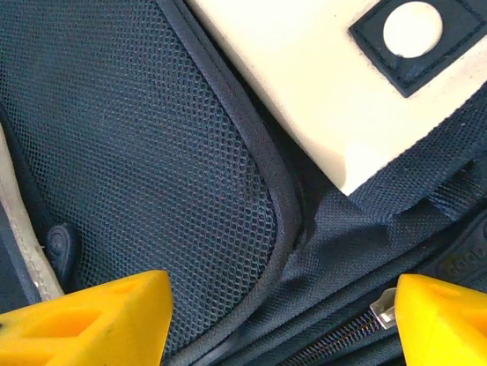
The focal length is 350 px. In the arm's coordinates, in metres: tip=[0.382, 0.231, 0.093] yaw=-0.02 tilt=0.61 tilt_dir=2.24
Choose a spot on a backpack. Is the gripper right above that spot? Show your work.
Backpack: pixel (153, 162)
Going straight down, the gripper lands at: (301, 277)
Offset right in the picture ≈ -0.051 m
Offset up in the picture ≈ 0.035 m
Picture right, in the arm's axes = (cos(yaw), sin(yaw)) = (cos(-0.02), sin(-0.02)) = (1.000, -0.020)
Picture up, in the arm's axes = (-sin(yaw), cos(yaw)) = (0.020, 1.000)
Move = offset right × picture right + offset up × picture up = -0.051 × (1.000, -0.020) + 0.035 × (0.020, 1.000) = (-0.050, 0.036) m
New position = tip + move = (0.382, 0.231) + (-0.050, 0.036) = (0.332, 0.267) m
Distance to move = √((-0.050)² + 0.036²) = 0.062 m
Lined up (within 0.02 m)? 0.062 ≥ 0.02, so no
